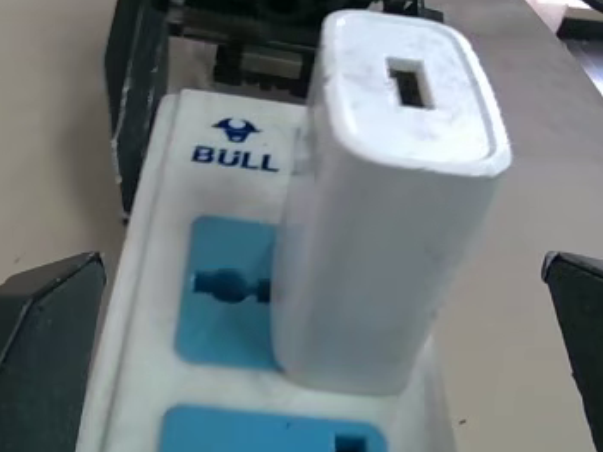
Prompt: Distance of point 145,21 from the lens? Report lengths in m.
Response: Roughly 0.17 m.

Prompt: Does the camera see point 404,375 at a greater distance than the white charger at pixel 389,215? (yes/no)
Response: yes

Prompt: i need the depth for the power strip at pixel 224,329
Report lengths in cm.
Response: 11 cm.

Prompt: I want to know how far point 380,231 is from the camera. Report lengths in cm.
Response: The depth is 9 cm.

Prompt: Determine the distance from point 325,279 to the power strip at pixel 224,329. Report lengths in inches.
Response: Straight line: 1 in.

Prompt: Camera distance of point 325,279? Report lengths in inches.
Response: About 4 in from the camera.

